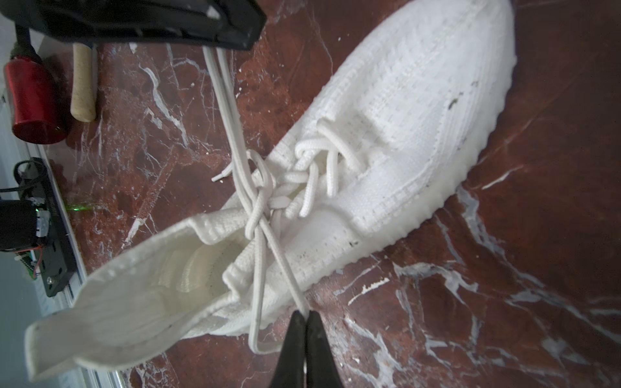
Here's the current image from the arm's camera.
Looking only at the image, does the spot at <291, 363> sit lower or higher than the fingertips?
Lower.
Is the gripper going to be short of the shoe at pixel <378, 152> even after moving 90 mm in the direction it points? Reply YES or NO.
NO.
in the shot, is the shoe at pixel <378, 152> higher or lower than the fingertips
Higher.
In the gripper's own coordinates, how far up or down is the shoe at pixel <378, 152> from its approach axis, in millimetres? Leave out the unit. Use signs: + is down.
-56
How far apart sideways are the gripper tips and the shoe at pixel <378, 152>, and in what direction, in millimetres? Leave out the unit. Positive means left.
-39
